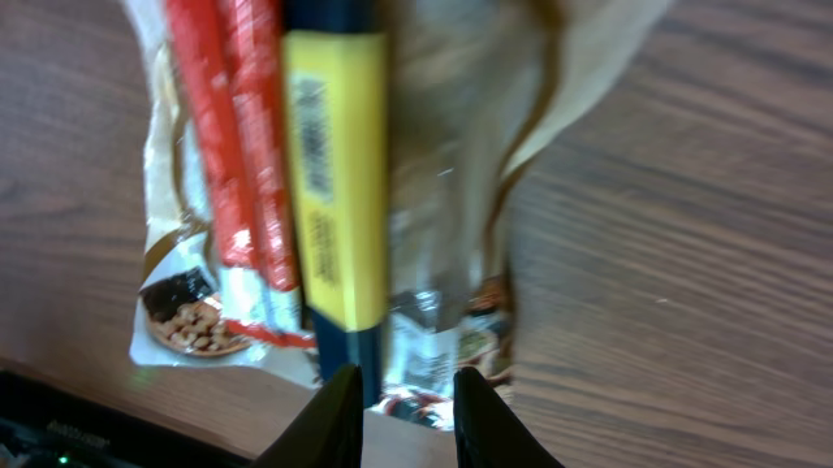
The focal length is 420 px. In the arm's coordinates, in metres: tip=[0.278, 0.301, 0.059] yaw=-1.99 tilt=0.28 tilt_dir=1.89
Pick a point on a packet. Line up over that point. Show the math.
Packet: pixel (336, 169)
Where the gripper would land: (433, 302)
Gap right in the image ≈ -0.021 m
Gap up in the image ≈ 0.042 m
Image right, in the arm's axes = (cos(yaw), sin(yaw)) = (cos(-1.99), sin(-1.99)) = (-0.407, -0.913)
Image up, in the arm's axes = (-sin(yaw), cos(yaw)) = (0.913, -0.407)
Move = gap right × image right + gap up × image up = -0.021 × (-0.407, -0.913) + 0.042 × (0.913, -0.407) = (0.047, 0.002) m
New position = tip + move = (0.278, 0.301) + (0.047, 0.002) = (0.325, 0.303) m
Length of the move = √(0.047² + 0.002²) = 0.047 m
Already lined up (within 0.02 m)? 0.047 ≥ 0.02, so no
